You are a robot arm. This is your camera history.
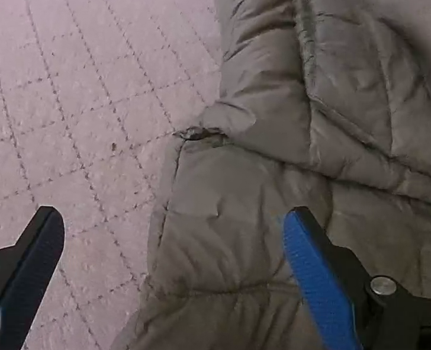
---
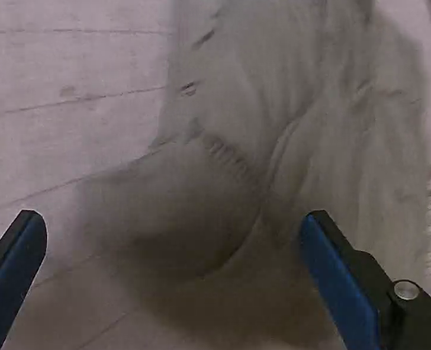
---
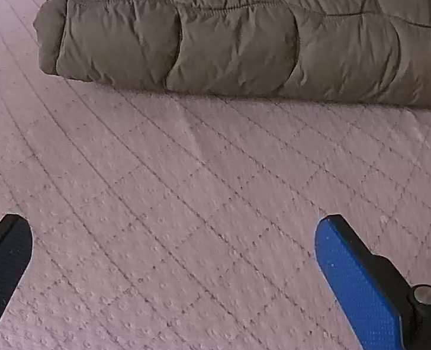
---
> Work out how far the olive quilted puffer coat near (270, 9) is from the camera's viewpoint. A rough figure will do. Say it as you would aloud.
Twenty-seven centimetres
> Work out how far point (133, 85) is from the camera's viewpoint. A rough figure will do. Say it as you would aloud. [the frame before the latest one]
Eighteen centimetres
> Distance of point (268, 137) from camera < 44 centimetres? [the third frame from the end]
Yes
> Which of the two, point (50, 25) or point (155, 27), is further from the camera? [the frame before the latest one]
Point (155, 27)
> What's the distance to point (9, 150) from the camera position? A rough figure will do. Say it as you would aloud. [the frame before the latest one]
Twelve centimetres
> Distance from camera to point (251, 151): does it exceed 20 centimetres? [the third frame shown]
Yes
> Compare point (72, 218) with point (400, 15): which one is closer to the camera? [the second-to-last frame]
Point (72, 218)
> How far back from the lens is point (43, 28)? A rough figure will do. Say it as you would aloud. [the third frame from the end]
Twenty-three centimetres
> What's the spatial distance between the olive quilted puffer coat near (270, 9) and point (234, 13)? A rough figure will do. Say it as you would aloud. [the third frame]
Three centimetres
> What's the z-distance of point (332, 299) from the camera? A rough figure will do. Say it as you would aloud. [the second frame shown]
Nine centimetres
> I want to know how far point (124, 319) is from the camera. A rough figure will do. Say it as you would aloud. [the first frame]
Seventeen centimetres
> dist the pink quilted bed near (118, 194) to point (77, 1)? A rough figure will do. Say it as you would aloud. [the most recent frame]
Seventeen centimetres
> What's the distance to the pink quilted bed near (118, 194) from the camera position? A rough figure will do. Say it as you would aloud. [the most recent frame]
Twenty-six centimetres
